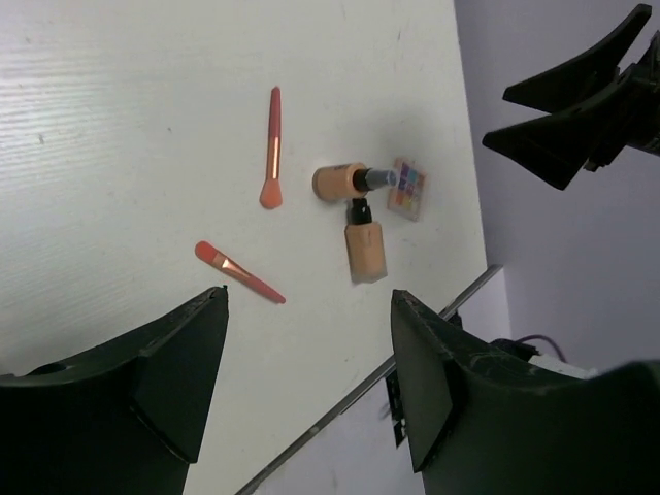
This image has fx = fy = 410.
> Is the point at (29,63) in excess of 18 cm from the lens? Answer in JSON.
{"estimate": true}
> Is the point at (186,170) in excess of 84 cm from the lens? Answer in JSON.
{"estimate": false}
> Is the point at (525,325) in excess of 200 cm from the lens? Answer in JSON.
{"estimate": false}
> Is the point at (444,423) in excess of 5 cm from the lens? Answer in JSON.
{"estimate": true}
> Is the point at (137,111) in excess of 10 cm from the lens? Answer in JSON.
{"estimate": true}
> Is the point at (480,141) in excess of 30 cm from the lens? Answer in JSON.
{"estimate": true}
